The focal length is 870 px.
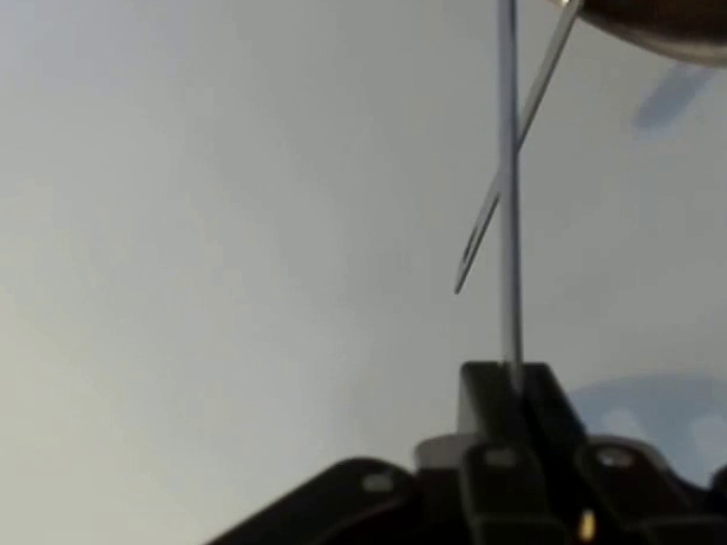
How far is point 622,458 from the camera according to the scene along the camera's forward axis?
0.126 m

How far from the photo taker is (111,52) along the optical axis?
1.453 feet

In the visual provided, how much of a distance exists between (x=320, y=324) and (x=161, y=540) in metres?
0.135

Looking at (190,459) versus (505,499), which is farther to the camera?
(190,459)

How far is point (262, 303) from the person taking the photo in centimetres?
42.6

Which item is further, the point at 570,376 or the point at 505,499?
the point at 570,376

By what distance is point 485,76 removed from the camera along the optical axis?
0.424 m

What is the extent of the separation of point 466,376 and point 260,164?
28.5 cm

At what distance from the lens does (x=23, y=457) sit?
43.6 cm

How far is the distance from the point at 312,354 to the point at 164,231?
9.7 cm

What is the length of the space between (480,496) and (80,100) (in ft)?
1.257

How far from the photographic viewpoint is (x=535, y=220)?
416 mm

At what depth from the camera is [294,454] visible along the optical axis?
1.375 feet

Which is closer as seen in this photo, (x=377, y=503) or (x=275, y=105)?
(x=377, y=503)

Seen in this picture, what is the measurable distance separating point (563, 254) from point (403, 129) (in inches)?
3.85

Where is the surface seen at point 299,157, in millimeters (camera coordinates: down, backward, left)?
(-57, -429, 32)

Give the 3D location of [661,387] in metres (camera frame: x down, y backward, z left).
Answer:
(0.054, -0.403, -0.138)

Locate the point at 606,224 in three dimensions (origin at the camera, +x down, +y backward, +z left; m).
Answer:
(-0.022, -0.413, -0.114)

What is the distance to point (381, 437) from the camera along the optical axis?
41.5cm

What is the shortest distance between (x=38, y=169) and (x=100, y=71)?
5.9 centimetres

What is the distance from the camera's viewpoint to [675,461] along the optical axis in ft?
1.314
